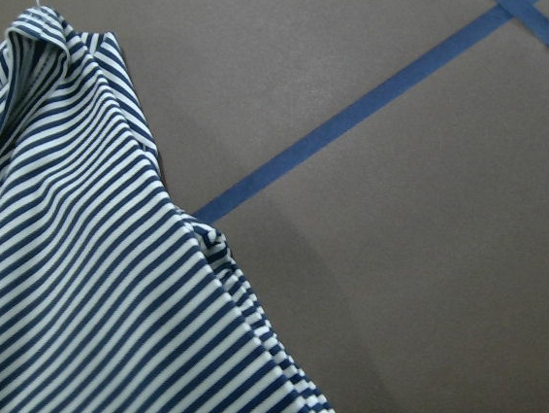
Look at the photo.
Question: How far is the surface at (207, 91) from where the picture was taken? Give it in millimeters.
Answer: Approx. 228 millimetres.

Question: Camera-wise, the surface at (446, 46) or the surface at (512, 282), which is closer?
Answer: The surface at (512, 282).

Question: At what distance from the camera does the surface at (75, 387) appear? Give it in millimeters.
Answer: Approx. 181 millimetres.

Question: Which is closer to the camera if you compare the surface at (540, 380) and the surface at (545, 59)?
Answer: The surface at (540, 380).

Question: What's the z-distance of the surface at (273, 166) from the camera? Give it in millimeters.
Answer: Approx. 206 millimetres.

